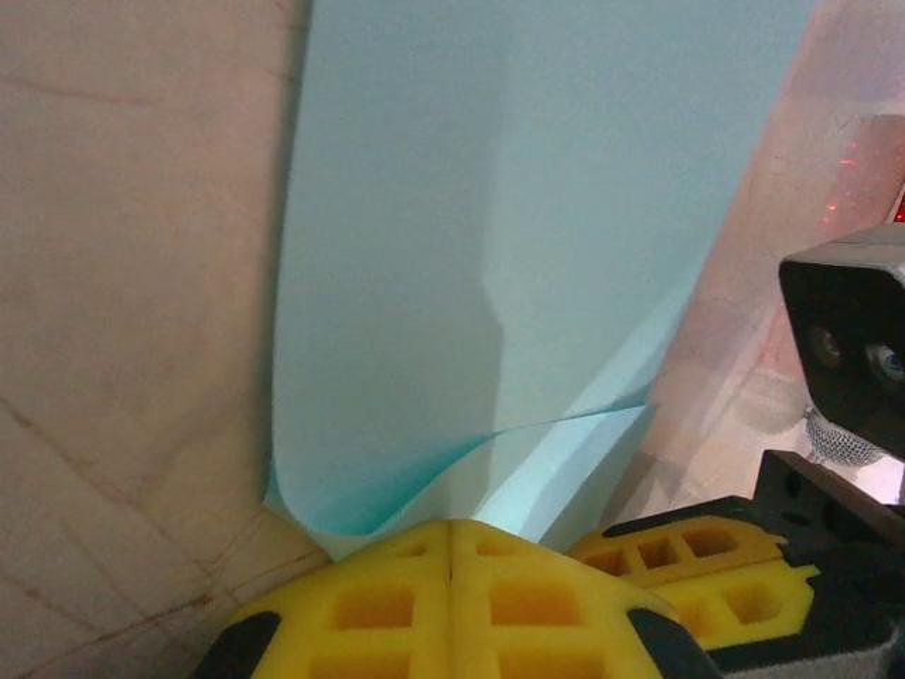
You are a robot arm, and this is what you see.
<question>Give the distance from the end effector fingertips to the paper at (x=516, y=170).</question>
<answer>0.062m</answer>
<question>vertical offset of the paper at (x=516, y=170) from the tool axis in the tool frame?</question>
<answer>up by 0.060m</answer>
